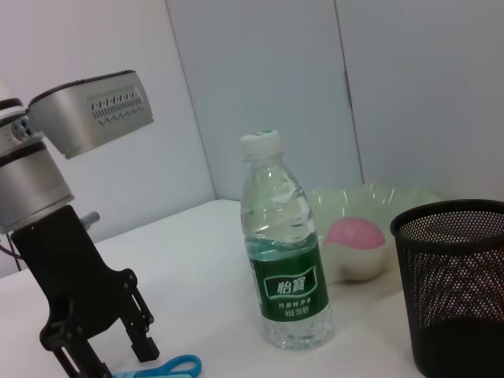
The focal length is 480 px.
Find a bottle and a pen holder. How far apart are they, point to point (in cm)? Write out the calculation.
Bottle: pixel (277, 220), depth ≈ 36.5 cm
Pen holder: pixel (466, 276), depth ≈ 28.8 cm
Offset across the image ≈ 11.3 cm
Depth offset = 36.5 - 28.8 = 7.7 cm
Straight-line distance = sqrt(offset across the image^2 + depth offset^2) = sqrt(11.3^2 + 7.7^2) = 13.7 cm
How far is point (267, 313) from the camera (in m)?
0.391
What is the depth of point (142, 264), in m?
0.681
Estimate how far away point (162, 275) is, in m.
0.622
